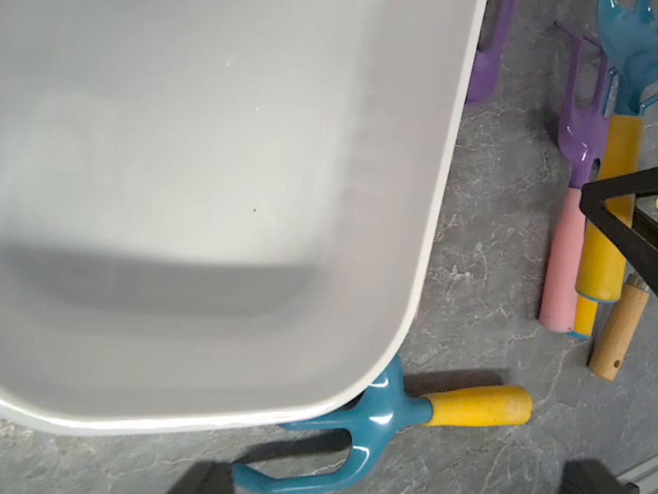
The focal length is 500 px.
Find which of the spot at pixel 385,184 and the spot at pixel 128,421 lies farther from the camera.
The spot at pixel 385,184
i need the depth for the spot at pixel 406,312
Answer in mm.
Approximately 211 millimetres
how far apart the spot at pixel 128,421 and the spot at pixel 422,96
Answer in mm.
Approximately 159 millimetres
Say how far the spot at pixel 406,312 is from the spot at pixel 81,255. Answer in mm.
Approximately 127 millimetres
Tell me the distance from the camera to the spot at pixel 361,17. Answer in mm.
Approximately 242 millimetres
What distance is there between the spot at pixel 336,2 and the spot at pixel 385,184? Answer in mm.
Approximately 85 millimetres
What is the distance between the camera and the spot at pixel 81,255? Answer in mm.
Approximately 202 millimetres
